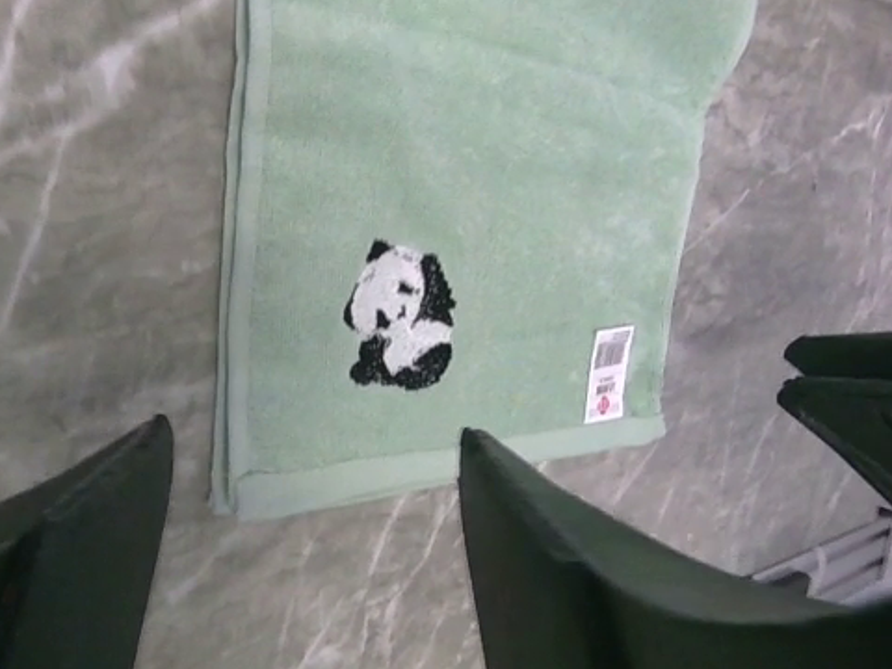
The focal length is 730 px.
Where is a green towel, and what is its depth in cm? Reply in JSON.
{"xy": [476, 90], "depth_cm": 28.5}
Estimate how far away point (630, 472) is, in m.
0.41
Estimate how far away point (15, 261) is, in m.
0.20
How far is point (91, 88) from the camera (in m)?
0.20
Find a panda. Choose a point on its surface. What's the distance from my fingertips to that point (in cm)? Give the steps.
Where the fingertips would meet: pixel (314, 440), depth ~ 14.9 cm
Panda: pixel (402, 303), depth ~ 27.9 cm
Forward = object depth - fingertip depth = 27.9 - 14.9 = 13.0 cm
Right of the fingertips ~ 2.9 cm
Down from the fingertips ~ -3.7 cm
Straight-line distance = sqrt(forward**2 + right**2 + down**2) = sqrt(13.0**2 + 2.9**2 + (-3.7)**2) = 13.8 cm
